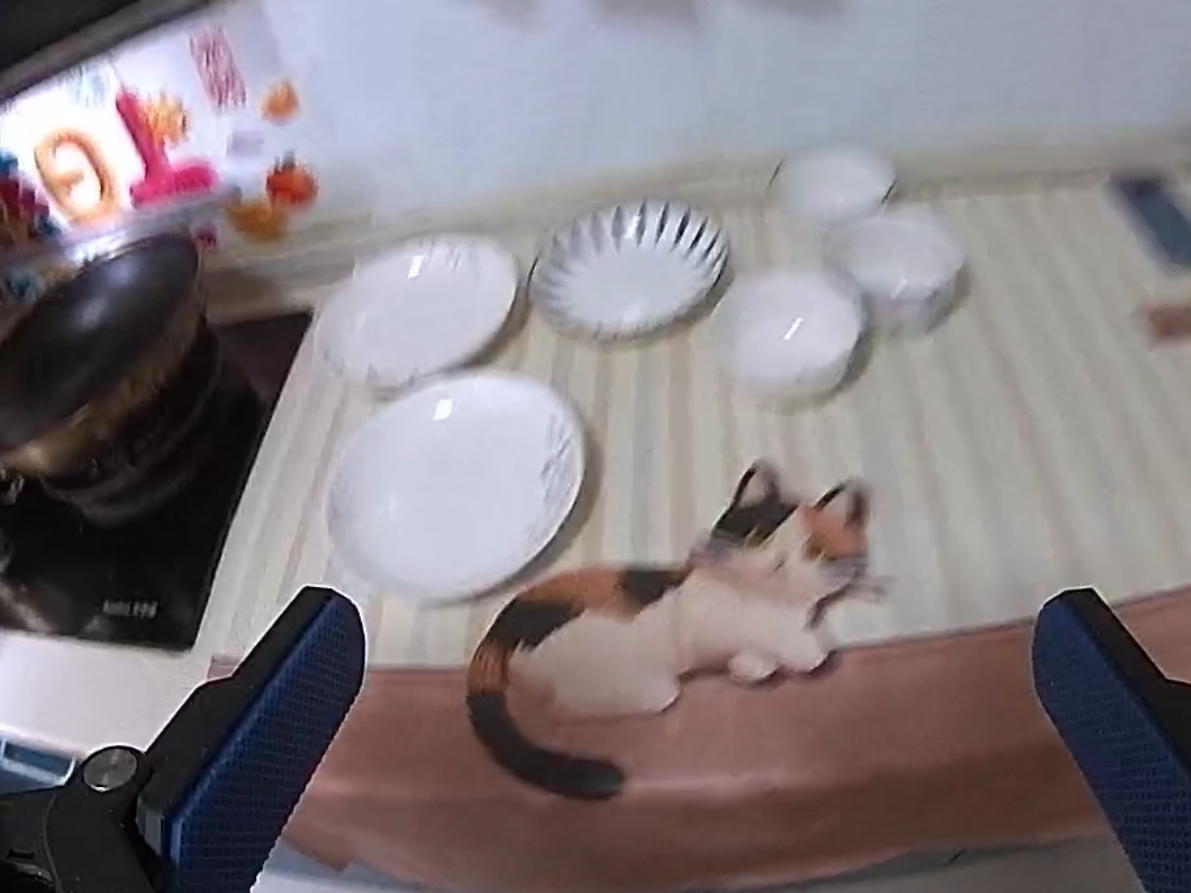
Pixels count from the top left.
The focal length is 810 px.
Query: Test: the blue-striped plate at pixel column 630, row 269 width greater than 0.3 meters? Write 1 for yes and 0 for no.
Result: 0
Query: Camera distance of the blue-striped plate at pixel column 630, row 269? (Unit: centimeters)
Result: 74.4 centimeters
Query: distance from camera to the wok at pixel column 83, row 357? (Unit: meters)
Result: 0.635 meters
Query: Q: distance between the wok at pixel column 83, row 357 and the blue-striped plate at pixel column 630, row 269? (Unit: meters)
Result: 0.570 meters
